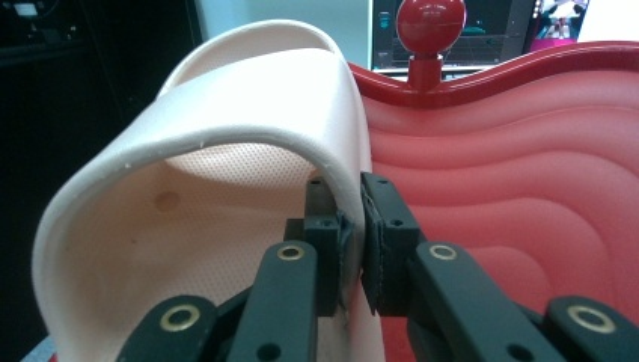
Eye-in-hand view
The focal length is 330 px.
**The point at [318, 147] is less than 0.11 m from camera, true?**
Yep.

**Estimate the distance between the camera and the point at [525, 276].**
~0.125 m.

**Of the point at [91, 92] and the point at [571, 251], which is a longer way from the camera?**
The point at [91, 92].

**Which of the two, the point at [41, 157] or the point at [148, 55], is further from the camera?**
The point at [148, 55].

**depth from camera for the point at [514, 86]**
~0.166 m.

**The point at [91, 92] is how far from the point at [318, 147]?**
~1.289 m.

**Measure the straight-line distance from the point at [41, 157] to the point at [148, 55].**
~0.479 m.

